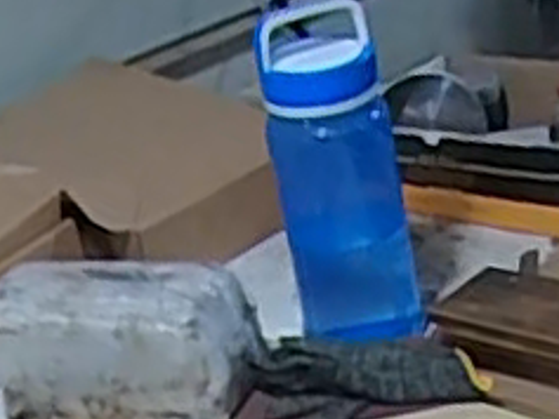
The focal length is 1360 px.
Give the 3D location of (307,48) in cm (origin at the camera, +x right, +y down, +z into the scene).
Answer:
(2.3, -12.8, 108.5)

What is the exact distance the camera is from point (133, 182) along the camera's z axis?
136.9 centimetres

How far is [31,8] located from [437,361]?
0.829 m

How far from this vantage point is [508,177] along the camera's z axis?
1.261 m

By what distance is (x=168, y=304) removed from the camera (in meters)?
1.019

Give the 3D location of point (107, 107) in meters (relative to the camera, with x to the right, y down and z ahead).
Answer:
(-0.171, -0.103, 1.382)

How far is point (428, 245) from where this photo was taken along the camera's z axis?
1302 mm

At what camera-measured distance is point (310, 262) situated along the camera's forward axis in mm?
1107

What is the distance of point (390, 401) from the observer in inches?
39.61

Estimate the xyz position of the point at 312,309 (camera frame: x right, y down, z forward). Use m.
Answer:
(0.028, 0.083, 1.122)

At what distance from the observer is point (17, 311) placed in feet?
3.496

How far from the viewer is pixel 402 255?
113.3cm

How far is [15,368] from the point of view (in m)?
1.071
